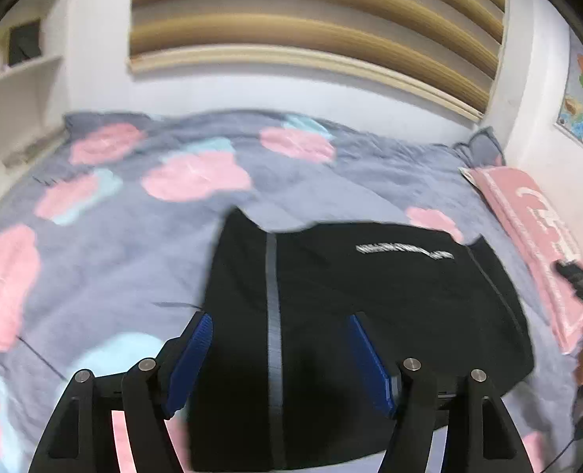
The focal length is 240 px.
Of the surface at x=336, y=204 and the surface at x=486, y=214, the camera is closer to the surface at x=336, y=204.
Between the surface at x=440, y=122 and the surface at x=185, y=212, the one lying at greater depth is the surface at x=440, y=122.
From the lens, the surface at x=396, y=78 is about 63.2 cm away.
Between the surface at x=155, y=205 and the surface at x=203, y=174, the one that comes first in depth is the surface at x=155, y=205.
